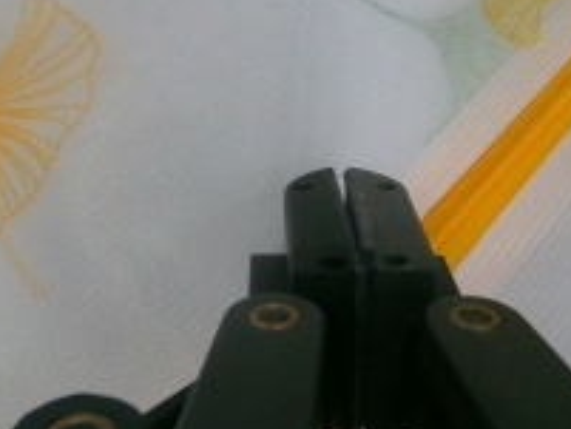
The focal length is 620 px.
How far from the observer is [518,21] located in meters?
0.128

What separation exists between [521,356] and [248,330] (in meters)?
0.030

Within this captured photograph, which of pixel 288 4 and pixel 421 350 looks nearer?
pixel 421 350

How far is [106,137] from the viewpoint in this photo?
0.380 ft

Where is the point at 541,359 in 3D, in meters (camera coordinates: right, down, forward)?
(0.028, 0.016, 0.065)

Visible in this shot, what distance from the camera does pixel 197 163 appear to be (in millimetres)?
115

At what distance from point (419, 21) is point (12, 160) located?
8.3 cm

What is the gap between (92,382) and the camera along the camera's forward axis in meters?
0.103

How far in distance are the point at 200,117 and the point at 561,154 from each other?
71 mm

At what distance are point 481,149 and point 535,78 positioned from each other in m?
0.020

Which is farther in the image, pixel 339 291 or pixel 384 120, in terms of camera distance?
pixel 384 120

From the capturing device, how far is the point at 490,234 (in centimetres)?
11.5

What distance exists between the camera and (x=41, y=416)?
0.062 m

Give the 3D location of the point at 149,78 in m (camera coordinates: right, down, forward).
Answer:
(-0.026, -0.026, 0.120)

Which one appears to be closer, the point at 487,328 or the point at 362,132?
the point at 487,328

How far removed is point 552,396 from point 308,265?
0.107ft

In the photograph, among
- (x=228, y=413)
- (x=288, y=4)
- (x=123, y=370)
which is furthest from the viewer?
(x=288, y=4)

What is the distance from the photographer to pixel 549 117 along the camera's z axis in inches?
4.82

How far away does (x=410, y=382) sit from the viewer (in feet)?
0.263

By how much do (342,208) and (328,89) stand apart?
37mm

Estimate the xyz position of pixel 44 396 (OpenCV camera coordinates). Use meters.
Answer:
(-0.040, 0.030, 0.102)

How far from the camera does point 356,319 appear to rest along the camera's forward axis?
0.263ft

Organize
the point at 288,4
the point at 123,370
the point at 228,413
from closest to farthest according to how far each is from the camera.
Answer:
the point at 228,413
the point at 123,370
the point at 288,4
